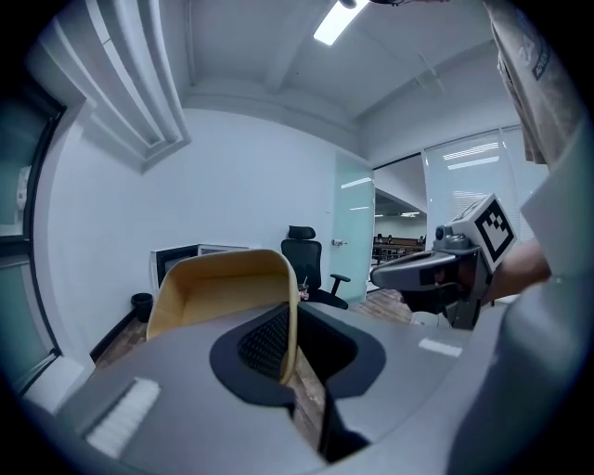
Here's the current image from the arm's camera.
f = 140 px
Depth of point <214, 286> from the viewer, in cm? 15.2 centimeters.
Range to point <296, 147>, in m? 1.680 meters.
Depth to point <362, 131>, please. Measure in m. 2.300 meters.
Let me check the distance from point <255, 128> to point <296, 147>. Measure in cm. 57.7 centimeters.
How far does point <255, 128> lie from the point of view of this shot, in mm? 1460 millimeters.
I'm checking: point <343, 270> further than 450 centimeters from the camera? No.
